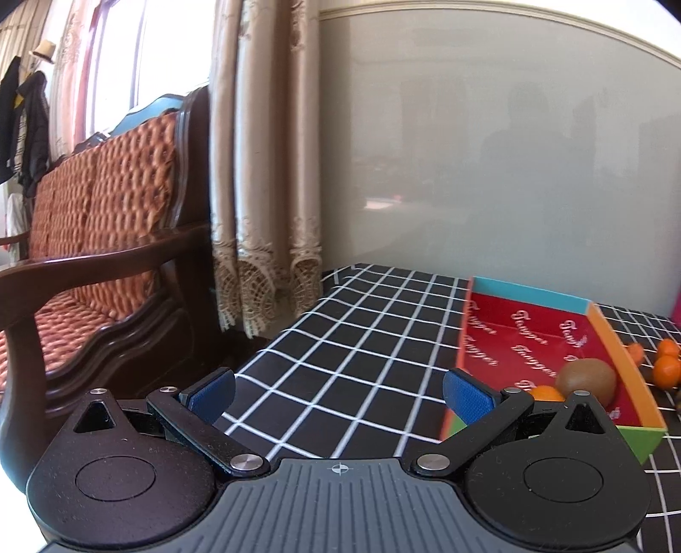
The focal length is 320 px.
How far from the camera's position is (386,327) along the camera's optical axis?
36.7 centimetres

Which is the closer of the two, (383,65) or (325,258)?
(383,65)

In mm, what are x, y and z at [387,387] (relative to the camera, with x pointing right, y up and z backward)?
(40, -80, -265)

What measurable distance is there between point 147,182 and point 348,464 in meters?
0.747

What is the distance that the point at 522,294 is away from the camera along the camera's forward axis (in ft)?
1.128

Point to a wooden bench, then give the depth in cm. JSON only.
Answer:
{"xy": [98, 238], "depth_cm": 70.1}

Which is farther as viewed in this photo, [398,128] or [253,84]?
[398,128]

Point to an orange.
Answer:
(547, 394)

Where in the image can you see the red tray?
(613,340)

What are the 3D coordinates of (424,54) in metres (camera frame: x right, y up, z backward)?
(0.155, 0.445, -0.453)

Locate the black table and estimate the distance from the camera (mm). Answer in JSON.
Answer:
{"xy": [341, 340], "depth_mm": 337}

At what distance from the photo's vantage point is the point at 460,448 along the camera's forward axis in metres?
0.065

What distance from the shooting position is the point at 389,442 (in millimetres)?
207

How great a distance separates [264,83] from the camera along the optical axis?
0.451 meters

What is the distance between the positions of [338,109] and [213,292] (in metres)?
0.458

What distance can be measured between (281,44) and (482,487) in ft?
2.150

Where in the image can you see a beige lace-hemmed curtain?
(264, 170)

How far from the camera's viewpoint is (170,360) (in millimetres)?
593

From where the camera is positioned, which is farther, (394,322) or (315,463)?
(394,322)

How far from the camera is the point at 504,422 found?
7.3 centimetres

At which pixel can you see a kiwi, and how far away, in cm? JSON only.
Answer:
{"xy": [588, 381], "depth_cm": 19.9}

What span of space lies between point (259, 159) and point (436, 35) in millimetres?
410

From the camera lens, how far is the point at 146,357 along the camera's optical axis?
1.750 ft
